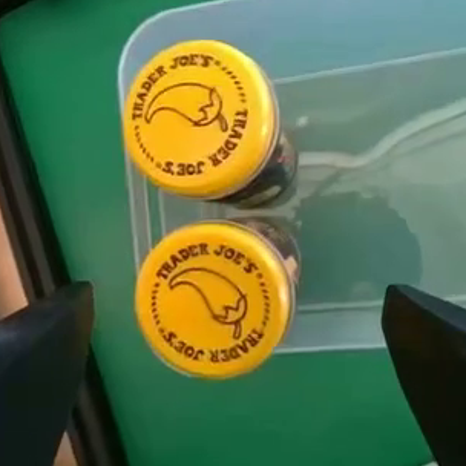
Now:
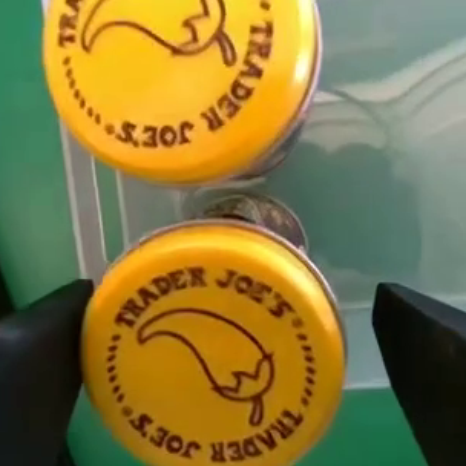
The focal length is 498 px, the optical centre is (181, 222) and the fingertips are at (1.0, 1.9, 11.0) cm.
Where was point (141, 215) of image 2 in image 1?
[176, 218]
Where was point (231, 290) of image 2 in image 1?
[222, 257]
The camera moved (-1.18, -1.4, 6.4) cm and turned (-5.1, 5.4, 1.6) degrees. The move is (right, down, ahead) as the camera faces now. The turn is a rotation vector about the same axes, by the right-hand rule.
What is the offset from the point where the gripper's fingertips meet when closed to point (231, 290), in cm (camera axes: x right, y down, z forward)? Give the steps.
Same point in image 1: (222, 257)
Lens distortion: small
With the camera's turn undone = (222, 257) rotated by (5.1, -5.4, -1.6) degrees = (175, 212)
Parallax in y = 212 - 290 = -78 px
Pixels from centre = 212 - 222 = -10 px
Depth = (focal length * move down - pixels from centre * move ahead) / parallax = (498 * (-1.4) - (-10) * 6.4) / (-78) = (-697.2 - (-64)) / (-78) = -633.2 / (-78) = 8.1 cm
Right of the camera = (x - centre x) * depth / focal length = (231 - 181) * 8.1 / 498 = 0.8 cm
Down from the camera = (y - centre y) * depth / focal length = (290 - 222) * 8.1 / 498 = 1.1 cm
From the fingertips = (right, down, depth) - fingertips = (0.8, 1.1, 8.1) - (1.0, 1.9, 11.0) = (-0.2, -0.8, -2.9) cm
If I closed now, would that point be between the fingertips? maybe
